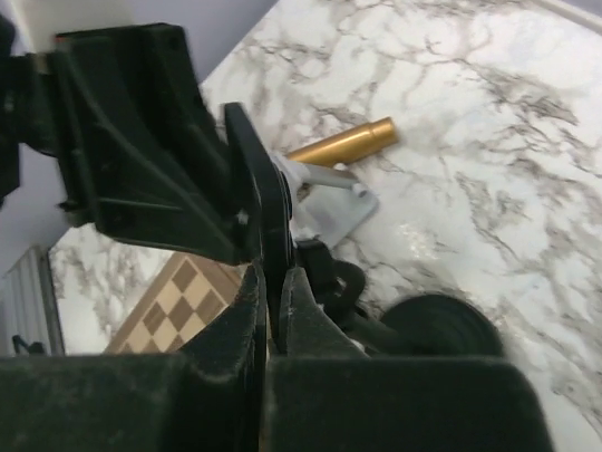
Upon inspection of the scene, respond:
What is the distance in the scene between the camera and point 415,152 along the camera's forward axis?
42.6cm

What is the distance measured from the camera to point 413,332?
14.04 inches

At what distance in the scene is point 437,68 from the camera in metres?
0.444

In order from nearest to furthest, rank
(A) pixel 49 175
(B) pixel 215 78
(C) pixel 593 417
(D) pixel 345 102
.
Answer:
(C) pixel 593 417, (D) pixel 345 102, (B) pixel 215 78, (A) pixel 49 175

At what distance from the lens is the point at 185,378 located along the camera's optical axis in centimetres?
4.0

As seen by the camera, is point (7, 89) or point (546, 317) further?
point (546, 317)

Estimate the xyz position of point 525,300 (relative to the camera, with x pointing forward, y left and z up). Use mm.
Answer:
(334, -172, -57)

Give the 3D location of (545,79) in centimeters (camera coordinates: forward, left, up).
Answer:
(38.1, -21.6, 12.9)

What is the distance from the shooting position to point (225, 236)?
0.671 ft

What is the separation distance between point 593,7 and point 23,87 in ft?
1.472

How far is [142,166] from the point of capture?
203mm

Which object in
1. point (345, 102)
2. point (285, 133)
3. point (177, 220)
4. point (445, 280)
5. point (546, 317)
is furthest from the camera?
point (285, 133)

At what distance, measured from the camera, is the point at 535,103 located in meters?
0.378

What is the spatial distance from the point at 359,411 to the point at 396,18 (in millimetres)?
538

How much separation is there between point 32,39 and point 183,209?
10.1 centimetres

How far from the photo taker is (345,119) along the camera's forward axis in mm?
486

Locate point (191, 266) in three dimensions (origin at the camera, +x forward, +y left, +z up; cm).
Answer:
(50.4, 12.6, -4.6)

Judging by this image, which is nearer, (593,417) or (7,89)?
(7,89)

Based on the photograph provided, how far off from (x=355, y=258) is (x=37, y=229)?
0.597 meters

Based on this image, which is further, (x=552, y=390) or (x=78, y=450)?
(x=552, y=390)

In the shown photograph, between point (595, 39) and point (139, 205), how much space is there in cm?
39.6

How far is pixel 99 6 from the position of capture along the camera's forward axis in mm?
207

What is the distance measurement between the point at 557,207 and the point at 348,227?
17.9 cm
